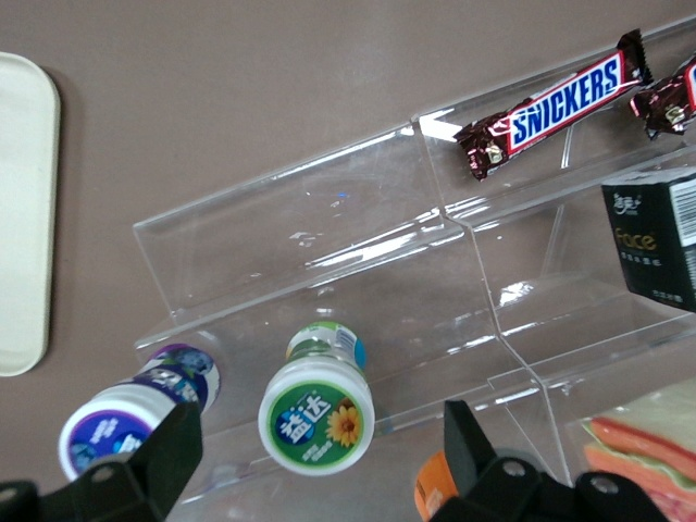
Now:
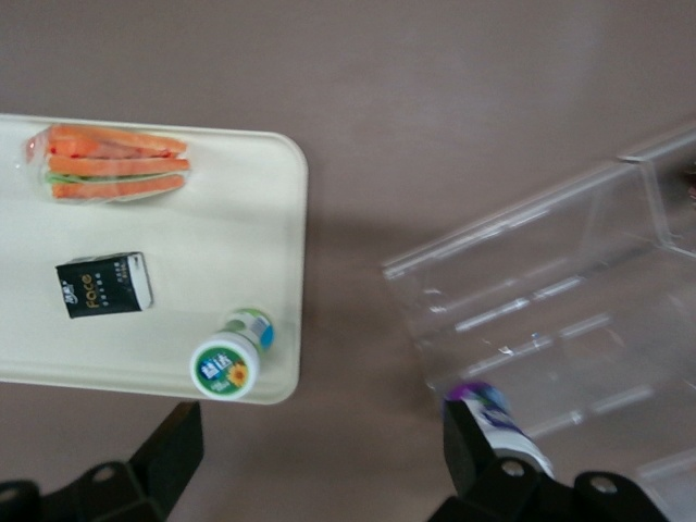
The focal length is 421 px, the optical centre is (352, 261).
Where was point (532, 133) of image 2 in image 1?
[309, 86]
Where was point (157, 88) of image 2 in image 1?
out of view
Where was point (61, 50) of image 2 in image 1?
out of view
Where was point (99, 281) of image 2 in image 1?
out of view
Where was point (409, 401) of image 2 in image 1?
hidden
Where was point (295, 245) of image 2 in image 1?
[45, 187]
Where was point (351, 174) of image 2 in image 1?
[112, 113]
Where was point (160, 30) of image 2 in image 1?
out of view
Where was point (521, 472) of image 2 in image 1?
on the gripper
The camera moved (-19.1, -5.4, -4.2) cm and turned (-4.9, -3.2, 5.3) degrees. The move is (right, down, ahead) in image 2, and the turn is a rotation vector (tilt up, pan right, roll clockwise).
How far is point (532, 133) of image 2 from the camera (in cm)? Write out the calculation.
Match in image 1: (309, 86)
Lens distortion: small
With the camera's turn undone = (309, 86) rotated by (4.9, 3.2, -5.3) degrees = (313, 47)
Disparity in x = 313 - 532 = -219 px
Pixels from centre = 313 - 352 = -39 px
Depth = (focal length · move right - pixels from centre · move ahead) / disparity = (421 · (-19.1) - (-39) · (-4.2)) / (-219) = (-8041.1 - 163.8) / (-219) = -8204.9 / (-219) = 37.5 cm
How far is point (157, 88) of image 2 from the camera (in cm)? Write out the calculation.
Match in image 1: out of view, so can't triangulate
Depth ≈ 37.6 cm
